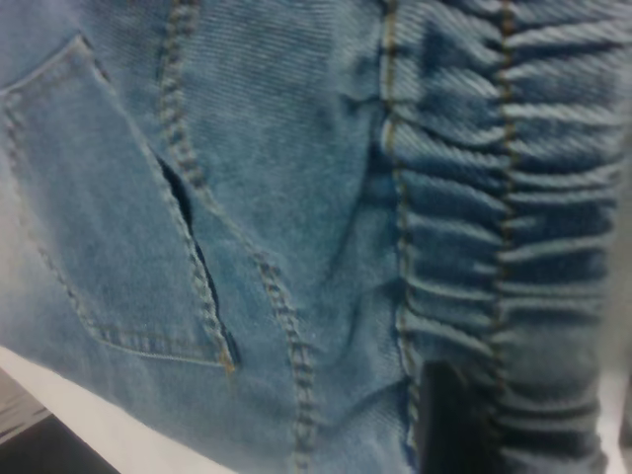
At what distance from the camera does the waistband at (x=513, y=247) appear?
Roughly 10.8 cm.
which is deeper pixel (x=18, y=39) or pixel (x=188, y=113)
Pixel (x=18, y=39).
What's the depth to pixel (x=292, y=406)?
Roughly 18.7 cm.
Determine whether pixel (x=241, y=359) or pixel (x=336, y=269) is closer to the camera.
Pixel (x=336, y=269).
Distance from pixel (x=336, y=269) to the waistband at (x=513, y=247)?
Roughly 4.8 cm.
